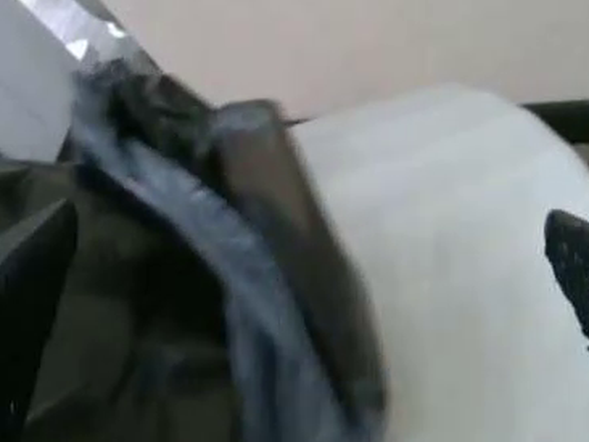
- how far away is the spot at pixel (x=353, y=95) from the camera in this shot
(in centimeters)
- About 72.1 centimeters
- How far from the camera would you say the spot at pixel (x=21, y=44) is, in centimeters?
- About 122.1 centimeters
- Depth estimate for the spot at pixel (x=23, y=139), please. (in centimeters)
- About 123.0 centimeters
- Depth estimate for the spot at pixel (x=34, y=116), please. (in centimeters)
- About 124.6 centimeters
